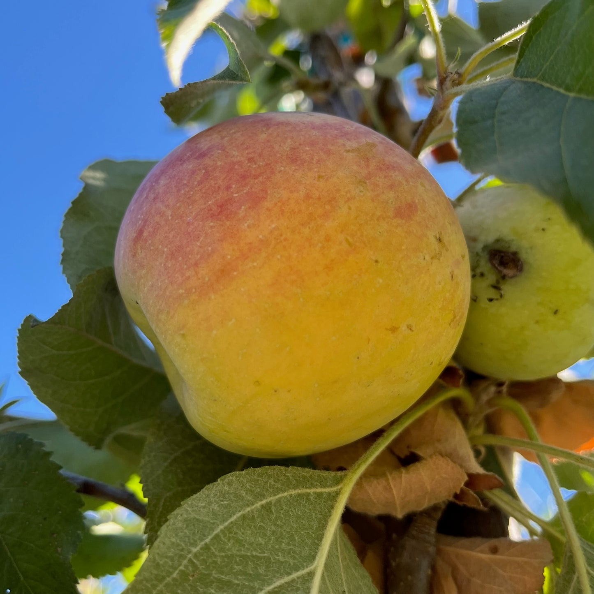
The true width of the yellow apple at (293, 279) is 3 inches.
The distance from the camera to the dried brown leaf at (407, 487) comes out to 8 inches.
Between the green leaf at (91, 363) and the yellow apple at (293, 279), the one more in the foreground is the yellow apple.
